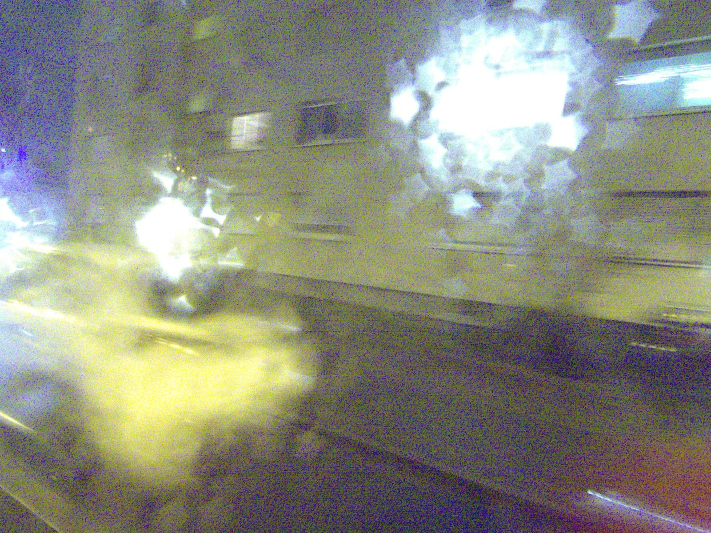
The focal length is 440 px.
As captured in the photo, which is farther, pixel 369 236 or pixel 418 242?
pixel 369 236

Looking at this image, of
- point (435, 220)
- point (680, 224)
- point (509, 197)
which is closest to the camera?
point (680, 224)

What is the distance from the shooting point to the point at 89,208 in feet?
58.0

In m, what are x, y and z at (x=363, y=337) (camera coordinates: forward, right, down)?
(7.99, 0.14, 1.25)

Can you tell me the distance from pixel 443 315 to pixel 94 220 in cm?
1498

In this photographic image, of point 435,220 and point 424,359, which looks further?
point 435,220

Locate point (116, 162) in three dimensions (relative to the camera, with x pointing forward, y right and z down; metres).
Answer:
(19.63, -10.88, -4.57)

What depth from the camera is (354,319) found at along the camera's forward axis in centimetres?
946

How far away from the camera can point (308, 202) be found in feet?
45.0

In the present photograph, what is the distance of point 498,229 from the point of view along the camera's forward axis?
34.7 feet

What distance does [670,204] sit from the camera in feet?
29.0

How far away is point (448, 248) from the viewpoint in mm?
10963

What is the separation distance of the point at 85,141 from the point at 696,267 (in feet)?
79.7

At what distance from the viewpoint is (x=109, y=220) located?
1981cm

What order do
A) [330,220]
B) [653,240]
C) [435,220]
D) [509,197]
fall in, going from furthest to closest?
[330,220] → [435,220] → [509,197] → [653,240]

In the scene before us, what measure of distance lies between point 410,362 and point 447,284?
4.59 meters

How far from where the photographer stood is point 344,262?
12631 mm

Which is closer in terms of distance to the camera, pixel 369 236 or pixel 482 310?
pixel 482 310

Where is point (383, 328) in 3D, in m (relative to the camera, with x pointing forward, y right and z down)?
(8.69, 0.55, 1.18)

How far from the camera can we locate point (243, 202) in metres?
15.3

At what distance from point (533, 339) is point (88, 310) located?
6264mm

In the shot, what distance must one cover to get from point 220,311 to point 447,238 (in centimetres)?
884

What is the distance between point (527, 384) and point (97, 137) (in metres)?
22.4
